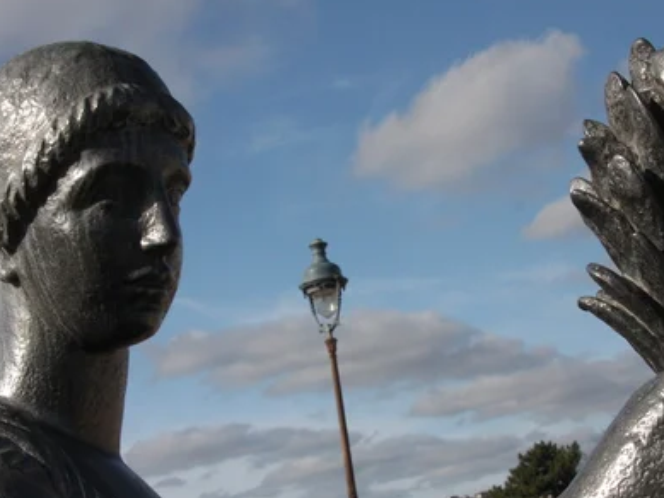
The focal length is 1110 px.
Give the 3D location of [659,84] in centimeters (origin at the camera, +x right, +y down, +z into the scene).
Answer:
(76, -38, 254)

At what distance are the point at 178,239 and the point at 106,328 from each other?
0.25m

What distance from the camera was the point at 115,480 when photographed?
251 cm

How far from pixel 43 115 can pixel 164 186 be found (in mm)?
308

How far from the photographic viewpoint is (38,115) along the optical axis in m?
2.52

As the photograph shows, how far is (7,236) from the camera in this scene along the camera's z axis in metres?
2.59

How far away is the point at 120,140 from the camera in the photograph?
8.27 ft

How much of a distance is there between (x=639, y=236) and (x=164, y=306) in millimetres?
1091

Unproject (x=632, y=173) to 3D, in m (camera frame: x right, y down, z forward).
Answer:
(0.68, -0.17, 2.49)

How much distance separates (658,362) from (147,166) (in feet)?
4.10

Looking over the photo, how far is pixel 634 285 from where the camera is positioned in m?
2.56

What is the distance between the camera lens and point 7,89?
8.53 ft

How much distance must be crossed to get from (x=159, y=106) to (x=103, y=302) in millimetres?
472

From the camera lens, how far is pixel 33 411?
2547 millimetres

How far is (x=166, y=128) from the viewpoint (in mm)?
2621

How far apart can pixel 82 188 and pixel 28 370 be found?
0.46 m

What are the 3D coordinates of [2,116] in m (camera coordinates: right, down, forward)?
(-0.75, -0.30, 2.58)

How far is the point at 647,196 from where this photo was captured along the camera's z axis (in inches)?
98.3
